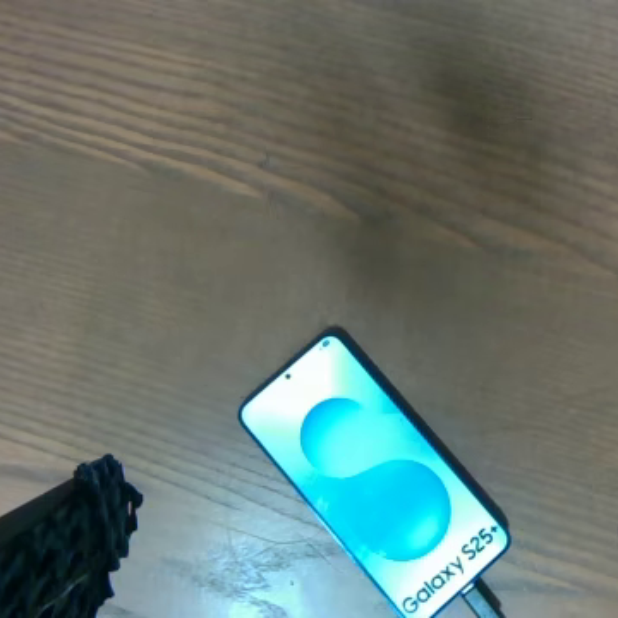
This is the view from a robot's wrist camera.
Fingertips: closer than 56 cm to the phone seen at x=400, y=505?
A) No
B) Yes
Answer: B) Yes
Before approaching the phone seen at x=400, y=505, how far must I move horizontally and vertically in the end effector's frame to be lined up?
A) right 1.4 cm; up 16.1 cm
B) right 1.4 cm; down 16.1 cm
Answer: B) right 1.4 cm; down 16.1 cm
